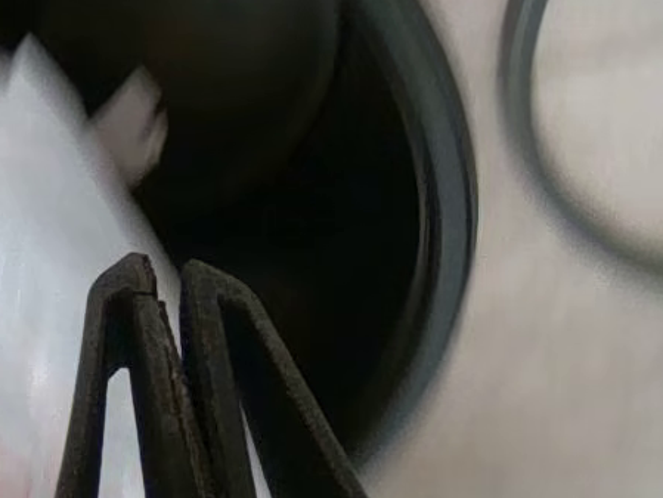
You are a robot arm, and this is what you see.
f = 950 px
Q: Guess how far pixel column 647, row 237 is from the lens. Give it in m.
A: 0.533
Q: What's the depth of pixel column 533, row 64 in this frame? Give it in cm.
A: 49.2
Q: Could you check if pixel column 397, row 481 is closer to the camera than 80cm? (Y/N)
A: Y.
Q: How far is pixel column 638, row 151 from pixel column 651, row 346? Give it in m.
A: 0.116
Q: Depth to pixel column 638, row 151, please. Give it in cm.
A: 51.3
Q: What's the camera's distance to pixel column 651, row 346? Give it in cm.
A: 56.3
